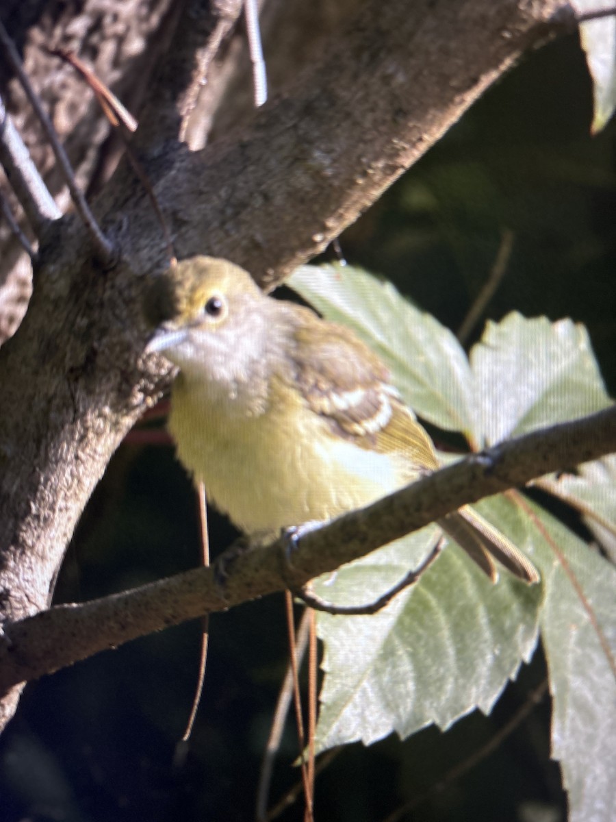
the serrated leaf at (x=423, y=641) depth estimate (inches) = 12.1
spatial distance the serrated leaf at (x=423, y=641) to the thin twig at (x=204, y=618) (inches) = 2.1
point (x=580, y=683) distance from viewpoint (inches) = 12.4
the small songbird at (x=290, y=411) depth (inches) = 11.3
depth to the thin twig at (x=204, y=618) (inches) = 12.0
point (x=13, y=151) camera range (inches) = 11.0
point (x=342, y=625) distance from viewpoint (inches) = 11.8
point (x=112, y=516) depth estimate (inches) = 12.7
